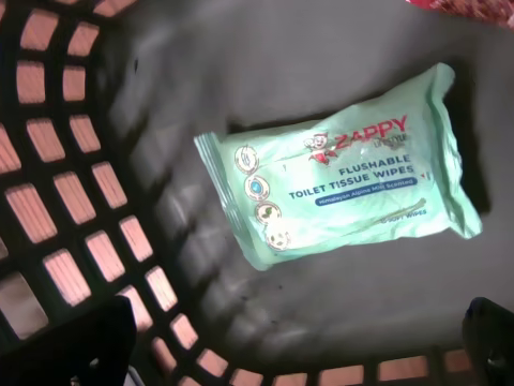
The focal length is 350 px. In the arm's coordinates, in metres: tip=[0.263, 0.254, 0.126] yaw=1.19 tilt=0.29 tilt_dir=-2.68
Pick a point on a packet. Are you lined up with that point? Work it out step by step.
Packet: at (332, 182)
Spot straight below the gripper: (331, 218)
Offset right in the image ~ 0.000 m
Offset up in the image ~ 0.019 m
Image right, in the arm's axes = (cos(yaw), sin(yaw)) = (cos(1.19), sin(1.19)) = (0.372, 0.928)
Image up, in the arm's axes = (-sin(yaw), cos(yaw)) = (-0.928, 0.372)
Move = offset right * image right + offset up * image up = 0.000 * (0.372, 0.928) + 0.019 * (-0.928, 0.372) = (-0.018, 0.007) m
Target = tip + move = (0.263, 0.254) + (-0.018, 0.007) = (0.245, 0.261) m
Distance to move = sqrt((-0.018)**2 + 0.007**2) = 0.019 m
Lined up (within 0.02 m)? 0.019 < 0.02, so yes
